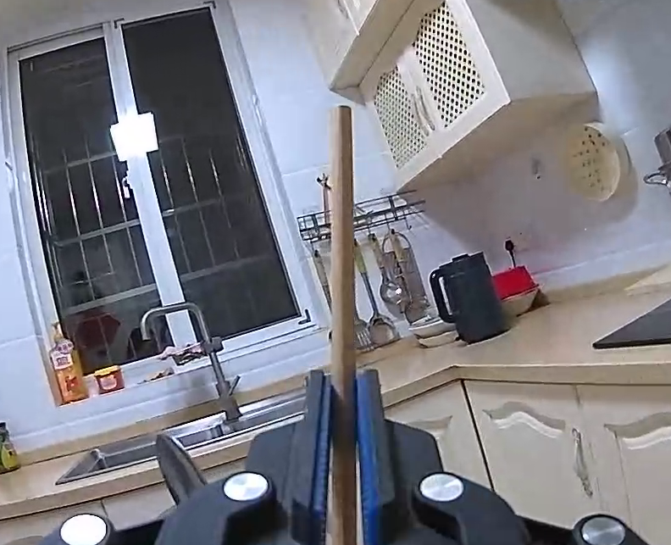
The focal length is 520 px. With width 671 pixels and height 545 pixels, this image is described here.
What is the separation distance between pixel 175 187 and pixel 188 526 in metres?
1.782

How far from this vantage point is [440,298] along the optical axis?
54.34 inches

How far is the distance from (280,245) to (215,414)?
23.94 inches

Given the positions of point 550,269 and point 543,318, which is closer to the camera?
point 543,318

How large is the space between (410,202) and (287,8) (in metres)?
0.898

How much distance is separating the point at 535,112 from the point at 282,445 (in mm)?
1354

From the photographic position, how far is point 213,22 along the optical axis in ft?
6.104

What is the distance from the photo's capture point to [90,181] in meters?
1.669

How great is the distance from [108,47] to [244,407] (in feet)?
4.621

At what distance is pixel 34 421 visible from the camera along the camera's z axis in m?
1.392

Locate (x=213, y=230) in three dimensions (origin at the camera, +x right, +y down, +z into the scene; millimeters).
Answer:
(-417, -140, 1750)

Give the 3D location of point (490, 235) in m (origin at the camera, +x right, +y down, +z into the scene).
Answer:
(0.573, -0.136, 1.872)

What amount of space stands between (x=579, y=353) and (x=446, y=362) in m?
0.450

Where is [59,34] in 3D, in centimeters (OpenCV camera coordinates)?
(-107.8, -91.3, 167.6)

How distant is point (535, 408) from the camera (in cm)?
92.0

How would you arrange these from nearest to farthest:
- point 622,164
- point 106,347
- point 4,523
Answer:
point 4,523, point 622,164, point 106,347

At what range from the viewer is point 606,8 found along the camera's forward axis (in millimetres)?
1073

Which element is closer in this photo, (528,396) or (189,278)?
(528,396)

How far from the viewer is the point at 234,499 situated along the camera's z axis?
76mm

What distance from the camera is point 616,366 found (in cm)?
68.8

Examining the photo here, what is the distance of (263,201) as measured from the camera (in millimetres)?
1803

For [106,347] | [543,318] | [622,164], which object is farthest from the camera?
[106,347]
